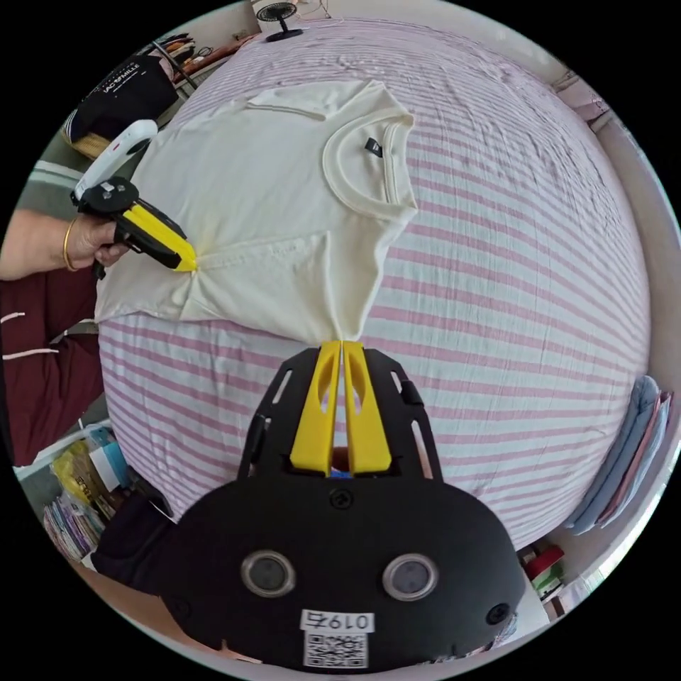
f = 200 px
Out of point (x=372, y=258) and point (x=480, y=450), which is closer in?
In this photo, of point (x=372, y=258) and point (x=480, y=450), the one closer to the camera is point (x=372, y=258).
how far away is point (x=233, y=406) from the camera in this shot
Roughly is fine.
Point (x=233, y=406) sits 281 millimeters from the camera.
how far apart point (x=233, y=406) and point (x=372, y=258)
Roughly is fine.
Measured in 3D, the distance from point (x=233, y=406) to point (x=372, y=258) is 296 millimeters.
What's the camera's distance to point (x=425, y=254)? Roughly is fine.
The range from the camera to point (x=425, y=254) is 248 millimeters.
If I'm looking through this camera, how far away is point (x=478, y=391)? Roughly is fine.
The distance from the camera to point (x=478, y=391) is 259 millimeters.
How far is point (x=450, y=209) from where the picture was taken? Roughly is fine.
The z-distance from the camera to point (x=450, y=209) is 233 millimeters.
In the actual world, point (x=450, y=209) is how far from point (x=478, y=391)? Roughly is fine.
The distance from point (x=450, y=209) to point (x=478, y=391) is 279 millimeters.
